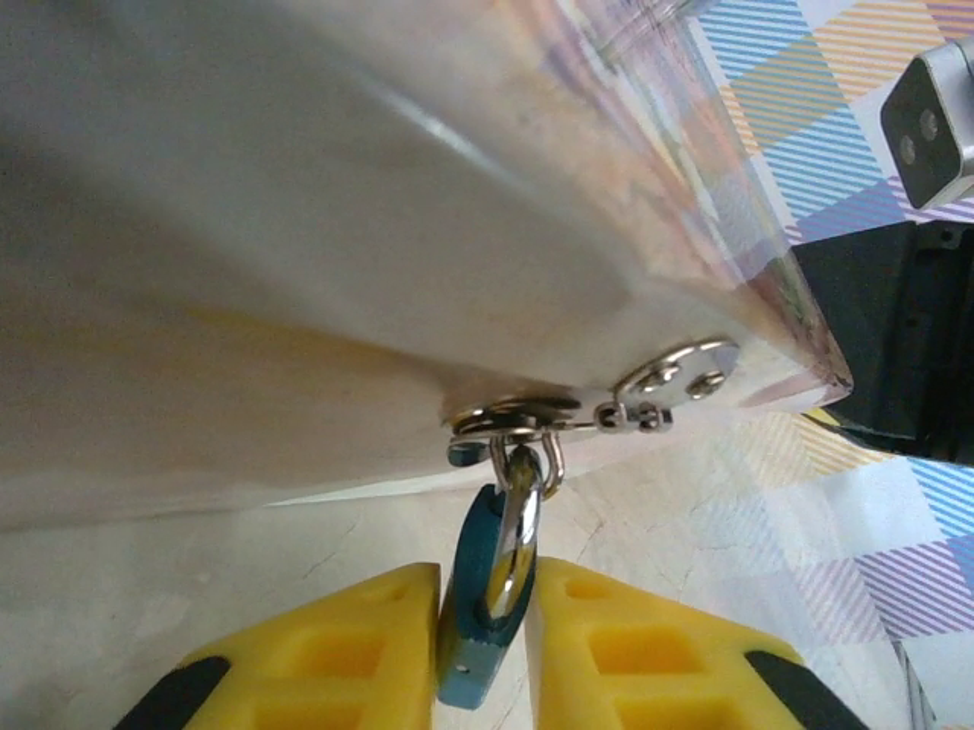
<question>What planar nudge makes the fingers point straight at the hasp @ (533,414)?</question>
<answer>6mm right / 33mm up</answer>
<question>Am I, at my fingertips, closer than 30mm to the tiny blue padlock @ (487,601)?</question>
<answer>Yes</answer>
